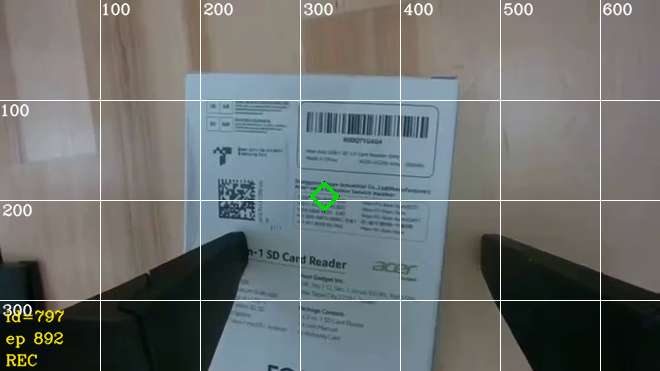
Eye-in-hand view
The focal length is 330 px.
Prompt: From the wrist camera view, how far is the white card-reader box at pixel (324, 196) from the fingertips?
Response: 22 millimetres.

